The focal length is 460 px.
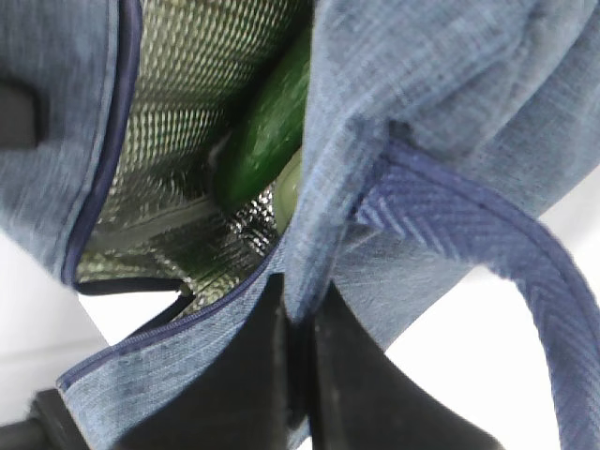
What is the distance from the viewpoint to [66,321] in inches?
36.15

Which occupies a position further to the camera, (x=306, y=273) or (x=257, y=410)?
(x=306, y=273)

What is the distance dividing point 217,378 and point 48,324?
97.0 cm

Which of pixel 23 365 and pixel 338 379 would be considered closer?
pixel 338 379

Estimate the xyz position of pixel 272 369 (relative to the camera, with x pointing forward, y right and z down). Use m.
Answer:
(0.076, -0.005, 0.027)

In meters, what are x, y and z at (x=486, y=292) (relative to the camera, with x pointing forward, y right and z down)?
(0.254, 0.101, 0.046)

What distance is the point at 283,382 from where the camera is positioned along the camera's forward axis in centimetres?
7.4

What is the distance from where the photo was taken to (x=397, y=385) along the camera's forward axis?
0.071m

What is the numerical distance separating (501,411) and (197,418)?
237 millimetres

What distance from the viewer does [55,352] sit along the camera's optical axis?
0.929m

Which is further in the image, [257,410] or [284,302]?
[284,302]

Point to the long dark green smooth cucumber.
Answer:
(267, 127)

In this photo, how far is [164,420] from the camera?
6.2 cm

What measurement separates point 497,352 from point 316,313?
7.66 inches

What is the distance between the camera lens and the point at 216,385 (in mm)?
71

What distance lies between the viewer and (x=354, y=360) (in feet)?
0.257

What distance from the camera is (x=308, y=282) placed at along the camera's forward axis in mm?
99
